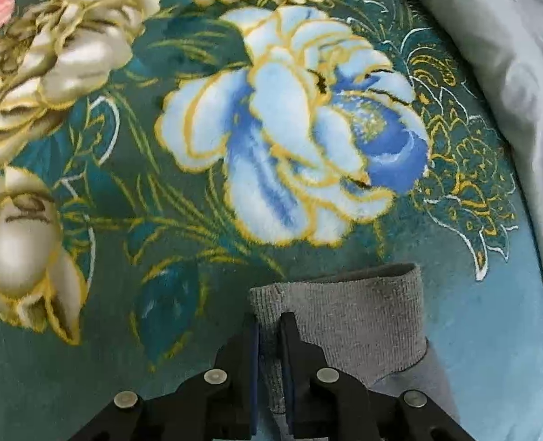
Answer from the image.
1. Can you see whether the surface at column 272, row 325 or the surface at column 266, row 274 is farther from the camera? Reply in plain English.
The surface at column 266, row 274 lies farther out.
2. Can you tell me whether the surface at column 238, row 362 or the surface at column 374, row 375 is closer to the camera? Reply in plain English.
The surface at column 238, row 362, by the look of it.
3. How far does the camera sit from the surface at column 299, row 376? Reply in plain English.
Depth: 0.072 metres.
